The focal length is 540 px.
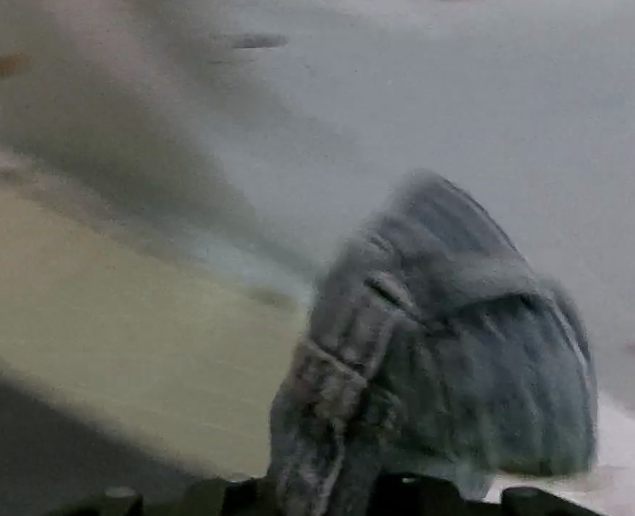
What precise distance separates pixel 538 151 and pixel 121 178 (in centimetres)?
44.1

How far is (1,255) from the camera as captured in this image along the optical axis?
376mm

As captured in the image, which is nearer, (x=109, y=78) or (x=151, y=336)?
(x=151, y=336)

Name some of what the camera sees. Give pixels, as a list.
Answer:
- bunched blue denim garment (442,356)

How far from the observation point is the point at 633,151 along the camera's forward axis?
0.52 m

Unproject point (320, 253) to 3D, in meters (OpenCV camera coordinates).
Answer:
(0.003, -0.005, 0.583)

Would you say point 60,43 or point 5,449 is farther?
point 60,43

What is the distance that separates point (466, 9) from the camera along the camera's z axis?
46.1 centimetres

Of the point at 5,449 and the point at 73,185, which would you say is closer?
the point at 5,449

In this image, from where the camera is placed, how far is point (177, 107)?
51.9 centimetres

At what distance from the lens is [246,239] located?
57.9cm

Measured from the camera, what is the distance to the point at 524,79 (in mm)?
489

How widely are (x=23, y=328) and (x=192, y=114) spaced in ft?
0.94

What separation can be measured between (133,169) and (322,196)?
0.669 ft

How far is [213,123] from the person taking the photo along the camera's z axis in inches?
20.64

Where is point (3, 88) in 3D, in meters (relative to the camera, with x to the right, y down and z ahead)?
(-0.351, -0.201, 0.514)

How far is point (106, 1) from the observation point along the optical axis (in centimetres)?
47.5

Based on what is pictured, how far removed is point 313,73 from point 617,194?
357mm
